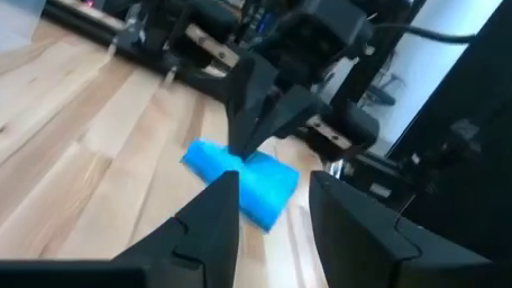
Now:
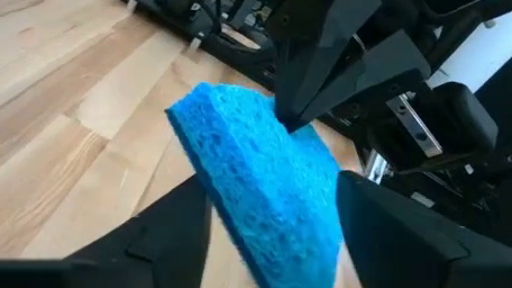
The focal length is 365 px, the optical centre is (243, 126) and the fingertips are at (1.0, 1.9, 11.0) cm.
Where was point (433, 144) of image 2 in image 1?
[344, 141]
